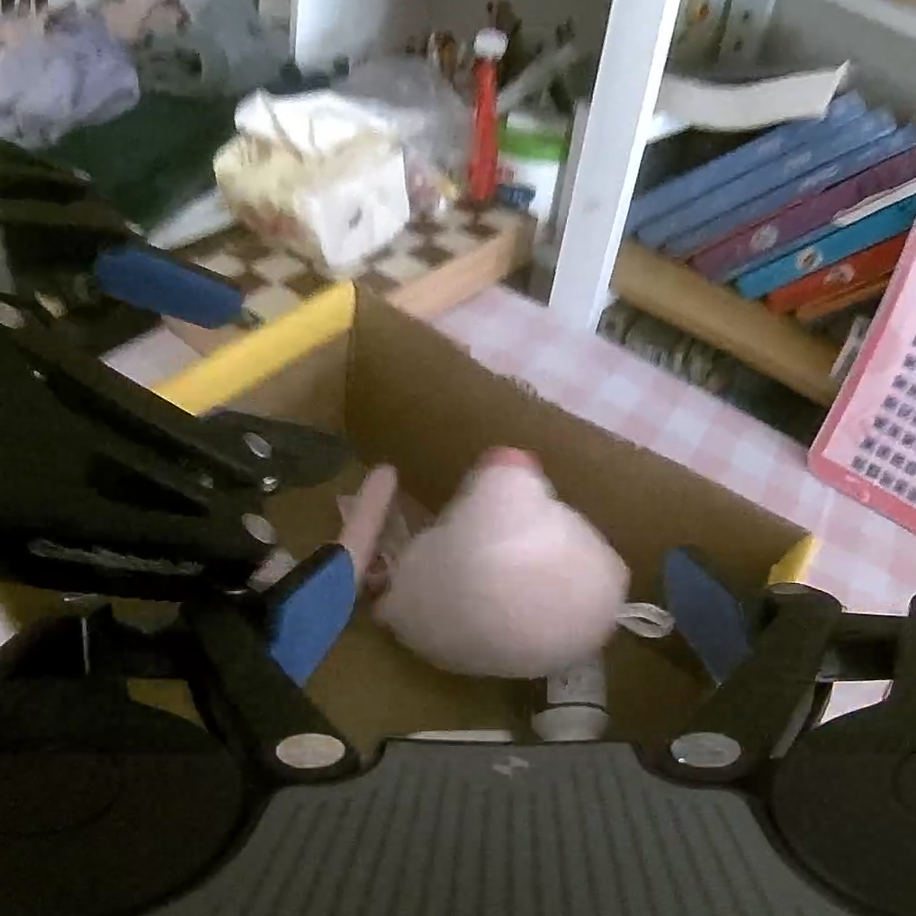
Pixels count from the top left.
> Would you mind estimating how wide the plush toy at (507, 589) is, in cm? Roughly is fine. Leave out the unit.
8
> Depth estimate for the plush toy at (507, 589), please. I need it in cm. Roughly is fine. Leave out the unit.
23
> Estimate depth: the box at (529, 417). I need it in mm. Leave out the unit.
281
